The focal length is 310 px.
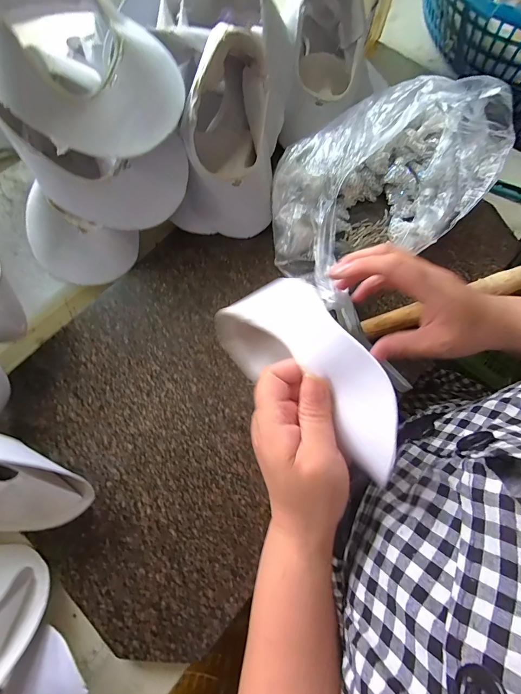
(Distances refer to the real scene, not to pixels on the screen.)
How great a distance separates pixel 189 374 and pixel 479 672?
0.30 metres

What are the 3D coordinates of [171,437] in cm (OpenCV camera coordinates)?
(-9.4, 9.6, 33.3)

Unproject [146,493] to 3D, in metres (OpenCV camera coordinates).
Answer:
(-0.115, 0.148, 0.317)

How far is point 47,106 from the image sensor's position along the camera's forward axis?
0.927ft

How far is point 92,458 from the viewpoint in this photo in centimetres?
32.5

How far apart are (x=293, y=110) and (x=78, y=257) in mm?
320

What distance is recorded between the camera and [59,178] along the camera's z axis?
32.1cm

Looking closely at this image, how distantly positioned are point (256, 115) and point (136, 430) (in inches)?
14.23

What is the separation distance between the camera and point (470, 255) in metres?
0.39

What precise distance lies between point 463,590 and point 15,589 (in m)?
0.36

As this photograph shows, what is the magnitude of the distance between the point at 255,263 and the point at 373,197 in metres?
0.18

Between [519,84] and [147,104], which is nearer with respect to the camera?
[147,104]

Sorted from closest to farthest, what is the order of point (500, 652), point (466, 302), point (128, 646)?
point (500, 652), point (466, 302), point (128, 646)

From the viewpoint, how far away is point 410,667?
0.530ft

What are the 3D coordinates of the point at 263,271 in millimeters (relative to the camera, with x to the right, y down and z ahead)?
(4, -93, 387)

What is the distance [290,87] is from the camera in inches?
14.97

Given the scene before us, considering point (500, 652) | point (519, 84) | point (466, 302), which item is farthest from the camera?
point (519, 84)

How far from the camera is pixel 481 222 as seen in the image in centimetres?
40.3

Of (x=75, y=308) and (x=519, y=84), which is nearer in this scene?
(x=75, y=308)

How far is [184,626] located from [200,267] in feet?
1.20

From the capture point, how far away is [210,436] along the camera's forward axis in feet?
1.09

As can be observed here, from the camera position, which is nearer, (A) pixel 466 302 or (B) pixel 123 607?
(A) pixel 466 302

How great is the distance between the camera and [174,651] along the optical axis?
0.918 ft
